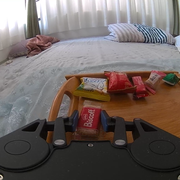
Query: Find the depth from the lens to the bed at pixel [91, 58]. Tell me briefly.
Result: The depth is 46.7 centimetres.
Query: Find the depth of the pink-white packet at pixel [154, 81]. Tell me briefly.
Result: The depth is 21.2 centimetres.
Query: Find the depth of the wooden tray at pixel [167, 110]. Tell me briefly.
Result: The depth is 16.2 centimetres.
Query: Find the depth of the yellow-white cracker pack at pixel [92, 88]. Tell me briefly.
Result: The depth is 20.9 centimetres.
